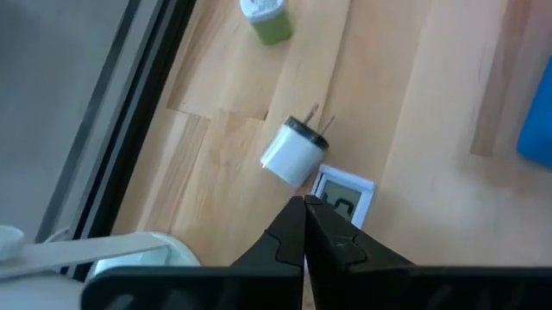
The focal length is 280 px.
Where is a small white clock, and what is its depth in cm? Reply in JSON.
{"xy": [341, 189], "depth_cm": 17.8}
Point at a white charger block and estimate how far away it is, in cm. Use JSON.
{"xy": [294, 153], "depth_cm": 16.4}
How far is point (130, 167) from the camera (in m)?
0.223
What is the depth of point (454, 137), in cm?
16.9
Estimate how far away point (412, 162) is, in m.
0.173
